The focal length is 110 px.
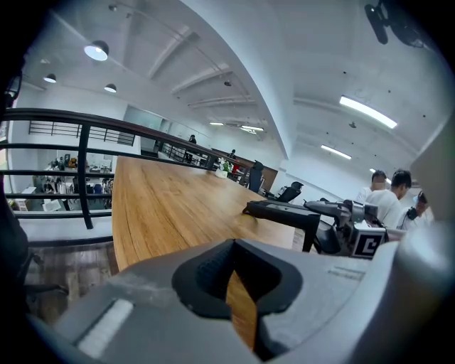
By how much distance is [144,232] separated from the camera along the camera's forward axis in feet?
0.611

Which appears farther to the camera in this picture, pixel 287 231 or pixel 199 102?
pixel 199 102

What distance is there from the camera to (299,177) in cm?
448.6

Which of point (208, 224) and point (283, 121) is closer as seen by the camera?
point (208, 224)

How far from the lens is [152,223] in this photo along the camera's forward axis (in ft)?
0.723

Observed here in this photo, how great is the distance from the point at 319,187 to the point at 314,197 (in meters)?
0.529

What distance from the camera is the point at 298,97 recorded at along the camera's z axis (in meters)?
2.219

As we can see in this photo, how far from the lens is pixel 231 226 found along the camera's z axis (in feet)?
1.150

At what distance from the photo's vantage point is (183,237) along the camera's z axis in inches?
8.87

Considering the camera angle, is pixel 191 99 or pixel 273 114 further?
pixel 191 99

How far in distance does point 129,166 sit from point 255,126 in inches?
216.61

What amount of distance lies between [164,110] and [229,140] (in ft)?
12.945

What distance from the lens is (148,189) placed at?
0.348 metres

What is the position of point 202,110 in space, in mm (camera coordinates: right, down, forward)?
(-1569, -4293, 5472)

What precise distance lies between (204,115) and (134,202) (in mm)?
7017

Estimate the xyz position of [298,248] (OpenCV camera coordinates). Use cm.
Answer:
(130.2, 120.7, 162.7)

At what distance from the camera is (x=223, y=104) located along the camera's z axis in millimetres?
4245
